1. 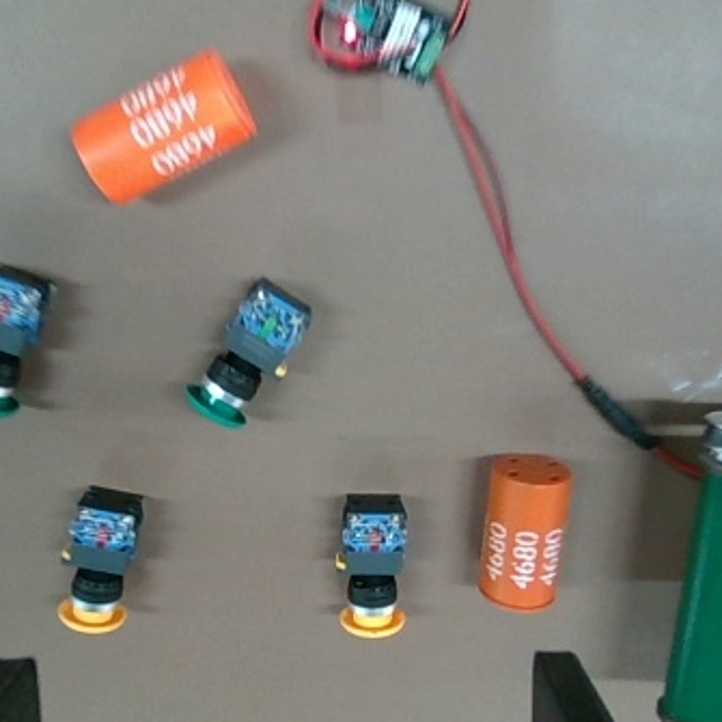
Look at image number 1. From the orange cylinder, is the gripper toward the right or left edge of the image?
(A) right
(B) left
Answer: B
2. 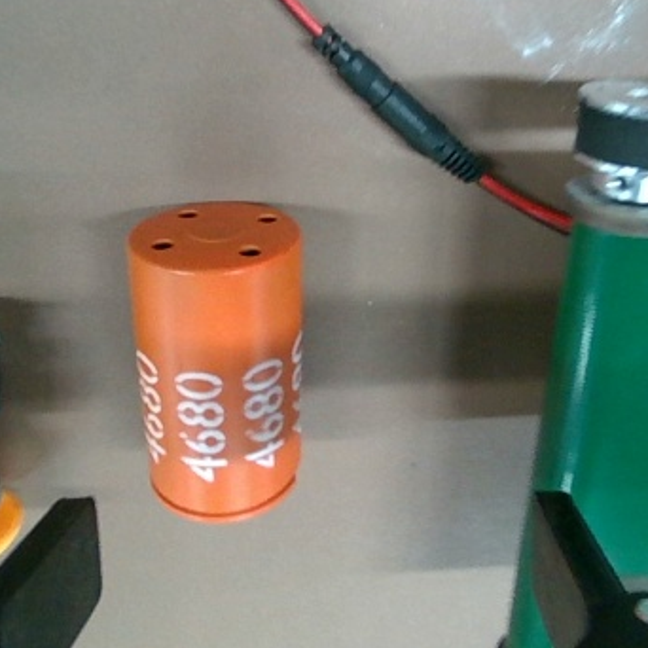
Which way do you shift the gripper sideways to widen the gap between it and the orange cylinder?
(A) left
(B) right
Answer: B
